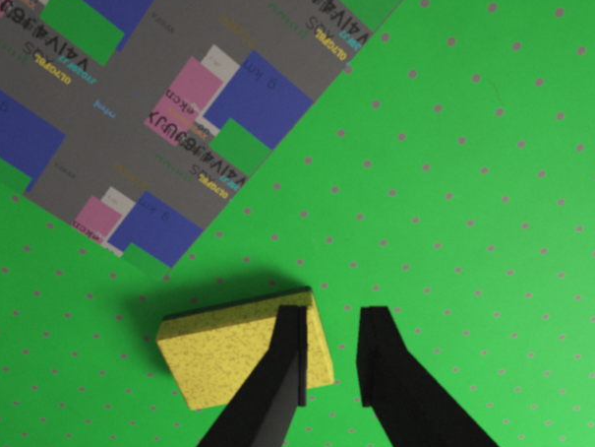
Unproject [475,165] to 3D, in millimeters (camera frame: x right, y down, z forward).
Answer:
(108, -35, 297)

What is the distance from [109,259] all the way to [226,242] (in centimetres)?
8.0

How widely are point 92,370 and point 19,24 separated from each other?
25.0 centimetres

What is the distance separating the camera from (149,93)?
24.7 cm

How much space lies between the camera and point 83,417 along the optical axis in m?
0.393

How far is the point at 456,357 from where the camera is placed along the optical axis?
368 mm

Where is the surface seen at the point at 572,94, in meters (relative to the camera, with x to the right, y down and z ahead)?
(0.157, -0.074, 0.278)

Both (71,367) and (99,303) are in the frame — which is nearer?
(99,303)

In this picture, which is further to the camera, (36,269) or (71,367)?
(71,367)

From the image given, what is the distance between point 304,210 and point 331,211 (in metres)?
0.018

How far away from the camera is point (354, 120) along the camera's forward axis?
0.283m

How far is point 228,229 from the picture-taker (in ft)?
1.035

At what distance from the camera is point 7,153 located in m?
0.261

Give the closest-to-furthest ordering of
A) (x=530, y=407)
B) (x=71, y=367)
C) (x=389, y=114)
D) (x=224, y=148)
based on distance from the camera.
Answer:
(x=224, y=148)
(x=389, y=114)
(x=71, y=367)
(x=530, y=407)

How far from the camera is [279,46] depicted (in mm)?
238

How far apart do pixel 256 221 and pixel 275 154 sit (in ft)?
0.154

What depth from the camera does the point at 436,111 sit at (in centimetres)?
28.2
